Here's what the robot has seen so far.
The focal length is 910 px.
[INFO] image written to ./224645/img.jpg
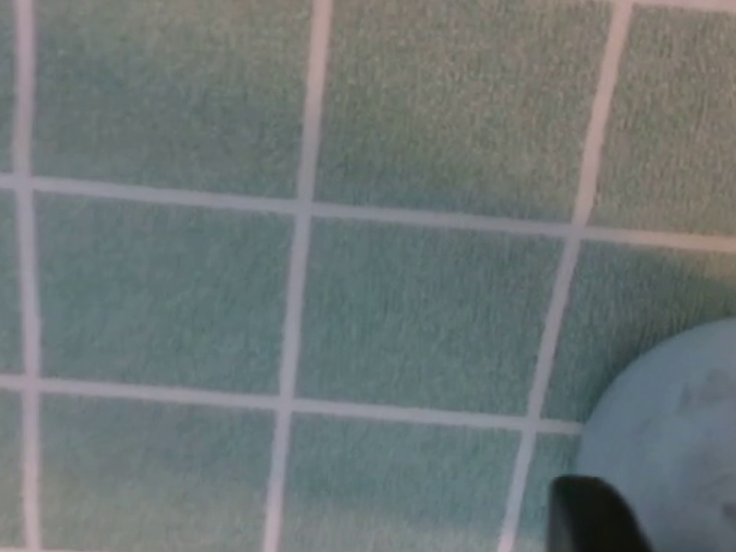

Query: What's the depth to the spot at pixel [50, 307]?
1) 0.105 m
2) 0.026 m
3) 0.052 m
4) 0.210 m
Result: 4)
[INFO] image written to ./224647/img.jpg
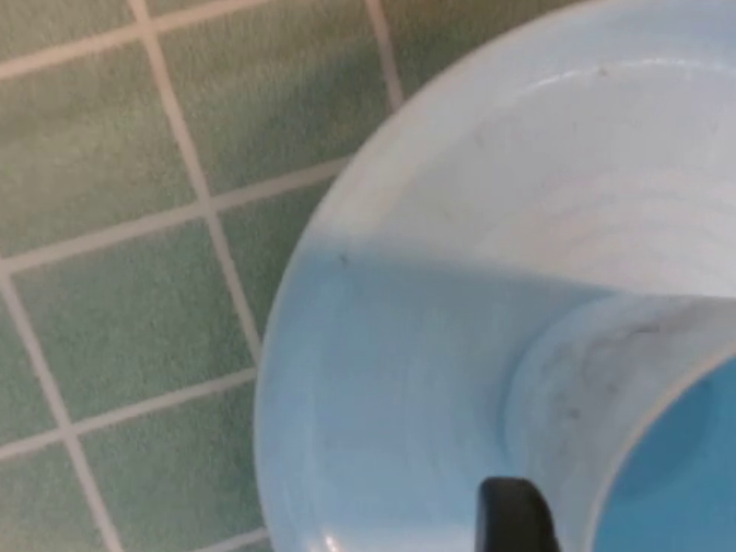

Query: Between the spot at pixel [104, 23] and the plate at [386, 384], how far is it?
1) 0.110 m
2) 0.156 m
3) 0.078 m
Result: 1)
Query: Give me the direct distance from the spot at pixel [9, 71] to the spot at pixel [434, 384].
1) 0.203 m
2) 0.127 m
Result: 2)
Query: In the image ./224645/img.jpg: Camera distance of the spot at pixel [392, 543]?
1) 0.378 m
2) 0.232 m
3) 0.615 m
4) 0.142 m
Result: 2)
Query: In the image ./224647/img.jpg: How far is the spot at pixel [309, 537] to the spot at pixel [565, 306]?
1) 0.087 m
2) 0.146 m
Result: 1)
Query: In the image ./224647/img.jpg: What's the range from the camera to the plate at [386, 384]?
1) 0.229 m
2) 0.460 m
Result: 1)
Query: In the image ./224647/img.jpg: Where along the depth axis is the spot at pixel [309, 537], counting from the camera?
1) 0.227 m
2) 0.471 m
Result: 1)
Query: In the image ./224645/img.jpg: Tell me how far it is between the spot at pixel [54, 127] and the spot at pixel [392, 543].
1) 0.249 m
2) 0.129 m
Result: 2)
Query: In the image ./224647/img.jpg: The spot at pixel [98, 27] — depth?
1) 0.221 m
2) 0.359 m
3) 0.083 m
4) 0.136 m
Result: 1)
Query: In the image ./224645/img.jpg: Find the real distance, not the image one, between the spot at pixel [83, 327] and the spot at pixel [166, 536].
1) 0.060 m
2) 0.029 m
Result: 1)
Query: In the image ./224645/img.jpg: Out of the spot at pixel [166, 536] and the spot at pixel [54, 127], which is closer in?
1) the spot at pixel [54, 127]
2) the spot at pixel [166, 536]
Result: 1)
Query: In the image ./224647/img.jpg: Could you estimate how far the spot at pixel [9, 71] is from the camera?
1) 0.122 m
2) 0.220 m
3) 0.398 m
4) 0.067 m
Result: 2)
